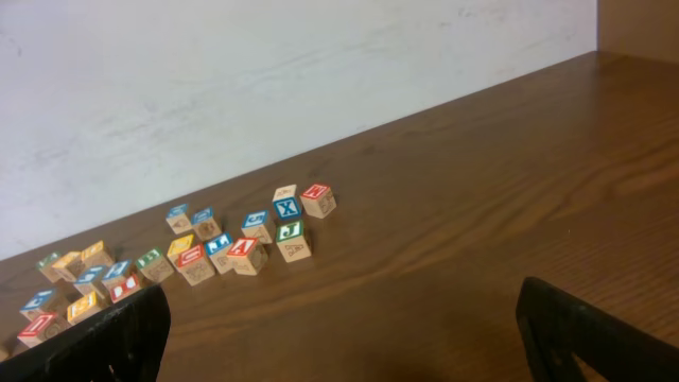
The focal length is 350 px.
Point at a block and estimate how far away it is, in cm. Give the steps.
Position in the image: (248, 256)
Opposite edges: (239, 238), (256, 273)
Apparent size = √((256 − 239)² + (273 − 238)²) = 39 px
Real size ≈ 4.4 cm
Distance = focal length × real size ÷ apparent size = 350 × 4.4 ÷ 39 = 39.5 cm
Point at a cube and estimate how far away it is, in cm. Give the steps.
Position in the image: (218, 245)
Opposite edges: (215, 239), (231, 269)
Apparent size = √((231 − 215)² + (269 − 239)²) = 34 px
Real size ≈ 4.0 cm
Distance = focal length × real size ÷ apparent size = 350 × 4.0 ÷ 34 = 41.2 cm
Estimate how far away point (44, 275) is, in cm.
53.1
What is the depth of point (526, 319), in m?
0.09
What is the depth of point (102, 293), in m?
0.42
